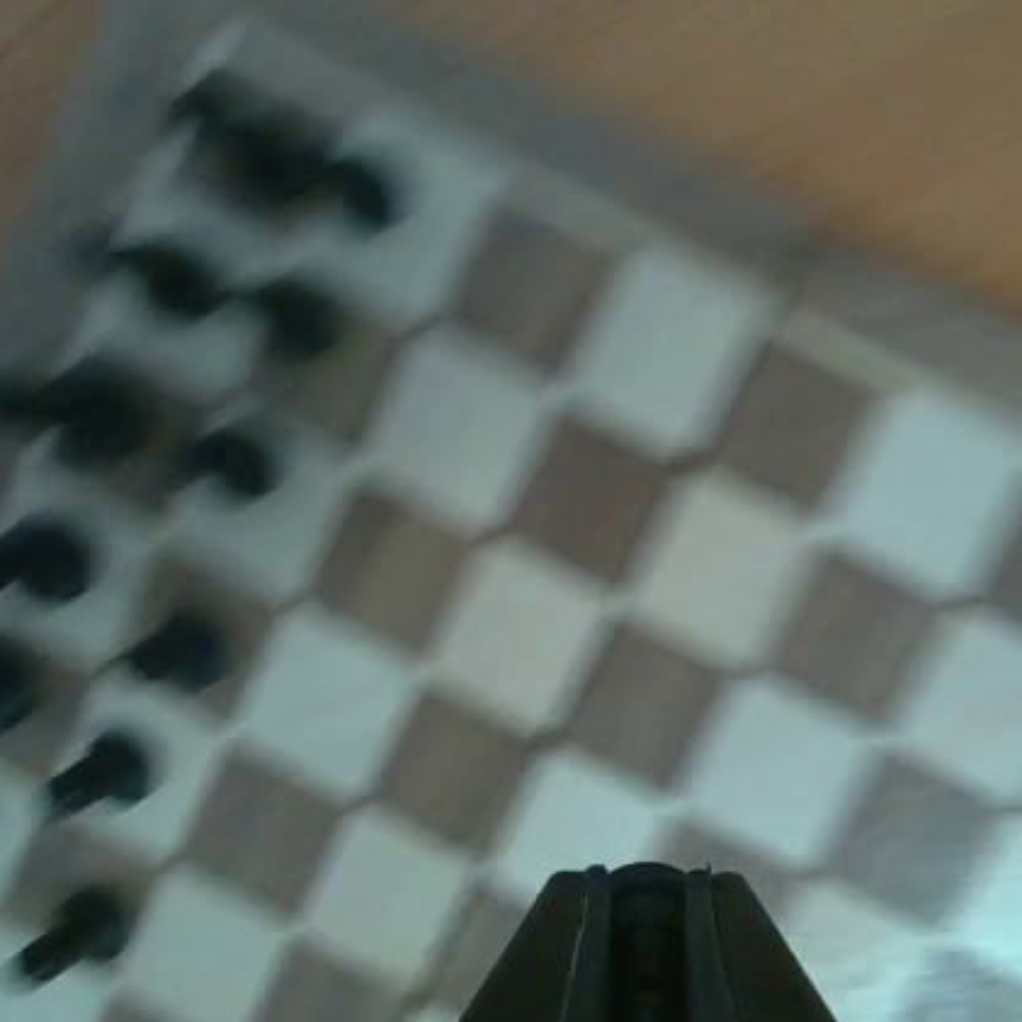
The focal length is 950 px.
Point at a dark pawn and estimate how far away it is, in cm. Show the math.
Location: (88, 933)
Edges: (34, 985), (120, 899)
Span in pixels = √((120 - 34)² + (985 - 899)²) = 122 px
Actual span ≈ 2.4 cm
Distance from the camera = focal length × actual span / span in pixels = 950 × 2.4 / 122 = 18.7 cm
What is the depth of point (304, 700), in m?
0.191
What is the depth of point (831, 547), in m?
0.183
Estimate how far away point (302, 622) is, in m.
0.190
